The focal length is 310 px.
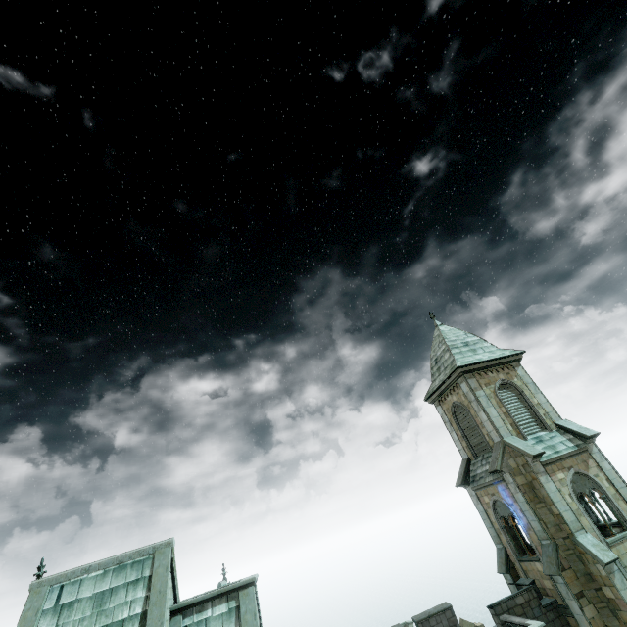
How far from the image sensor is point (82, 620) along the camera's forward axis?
12391mm

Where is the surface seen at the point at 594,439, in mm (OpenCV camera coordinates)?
(16591, 7441, 18531)

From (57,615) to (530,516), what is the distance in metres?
22.4

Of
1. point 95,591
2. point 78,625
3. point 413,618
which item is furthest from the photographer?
point 413,618

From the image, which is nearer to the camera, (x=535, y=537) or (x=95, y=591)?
(x=95, y=591)

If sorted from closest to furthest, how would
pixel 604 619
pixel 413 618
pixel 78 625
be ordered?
1. pixel 78 625
2. pixel 604 619
3. pixel 413 618

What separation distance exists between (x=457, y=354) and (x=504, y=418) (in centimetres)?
514

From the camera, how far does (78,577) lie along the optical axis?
44.5 ft

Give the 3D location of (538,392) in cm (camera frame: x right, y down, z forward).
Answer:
(1526, 535, 2128)

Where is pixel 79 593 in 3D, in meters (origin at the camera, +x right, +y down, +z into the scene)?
(-9.77, 11.70, 13.11)

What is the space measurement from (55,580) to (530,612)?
73.3ft

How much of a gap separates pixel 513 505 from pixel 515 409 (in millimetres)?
5534

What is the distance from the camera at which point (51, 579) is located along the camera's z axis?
44.1 ft

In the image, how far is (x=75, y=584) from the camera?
13367 mm

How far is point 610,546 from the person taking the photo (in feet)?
50.5

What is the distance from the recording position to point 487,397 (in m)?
20.6

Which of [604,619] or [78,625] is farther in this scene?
[604,619]

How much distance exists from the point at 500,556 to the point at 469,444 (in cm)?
637

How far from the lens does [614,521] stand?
18578 millimetres

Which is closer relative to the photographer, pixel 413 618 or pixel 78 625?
pixel 78 625

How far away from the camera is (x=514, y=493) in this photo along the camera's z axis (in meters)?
17.7

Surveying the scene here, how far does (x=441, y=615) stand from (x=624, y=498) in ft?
39.3

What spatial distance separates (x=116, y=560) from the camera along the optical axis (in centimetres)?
1404
